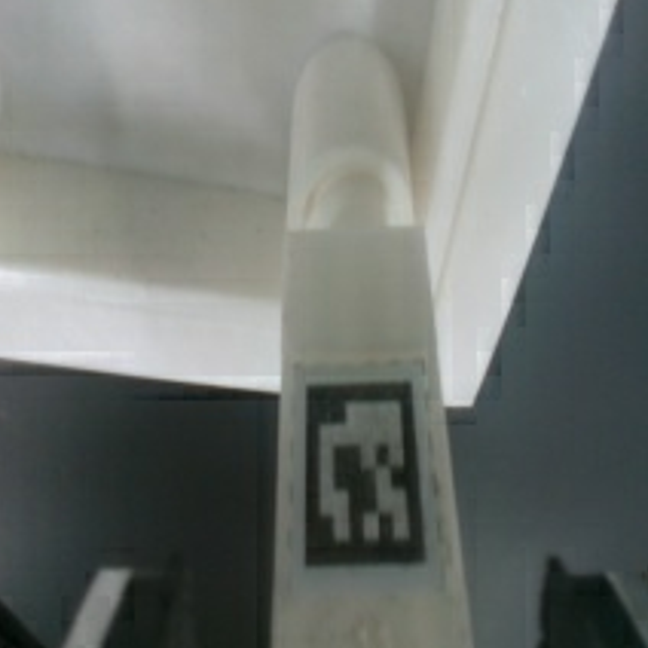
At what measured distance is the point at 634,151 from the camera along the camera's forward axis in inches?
5.73

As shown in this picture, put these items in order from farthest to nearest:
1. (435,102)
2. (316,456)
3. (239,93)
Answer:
(239,93) → (435,102) → (316,456)

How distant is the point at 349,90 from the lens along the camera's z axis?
0.393 ft

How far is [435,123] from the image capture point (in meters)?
0.116

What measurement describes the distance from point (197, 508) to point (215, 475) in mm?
25

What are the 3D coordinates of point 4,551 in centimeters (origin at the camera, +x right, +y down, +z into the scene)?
(-19.2, 7.7, 29.4)

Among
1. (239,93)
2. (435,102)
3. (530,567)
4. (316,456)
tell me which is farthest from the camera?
(530,567)

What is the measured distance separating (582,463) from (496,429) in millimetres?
48

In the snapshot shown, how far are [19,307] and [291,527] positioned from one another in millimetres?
106

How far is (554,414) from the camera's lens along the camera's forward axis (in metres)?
0.212

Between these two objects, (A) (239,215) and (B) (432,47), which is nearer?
(B) (432,47)

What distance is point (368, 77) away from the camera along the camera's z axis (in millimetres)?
122

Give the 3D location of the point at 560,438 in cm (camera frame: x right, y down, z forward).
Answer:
(10.9, 3.0, 22.1)

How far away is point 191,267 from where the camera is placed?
0.142m

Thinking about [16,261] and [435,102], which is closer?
[435,102]

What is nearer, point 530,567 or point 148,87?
point 148,87

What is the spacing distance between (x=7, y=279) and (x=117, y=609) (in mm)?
95

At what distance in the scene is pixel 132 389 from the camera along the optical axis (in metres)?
0.211

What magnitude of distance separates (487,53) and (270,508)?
0.195 meters

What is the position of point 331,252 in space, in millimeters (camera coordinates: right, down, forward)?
(2, -9, 104)

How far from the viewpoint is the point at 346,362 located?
94 millimetres

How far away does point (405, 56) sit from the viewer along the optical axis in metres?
0.130
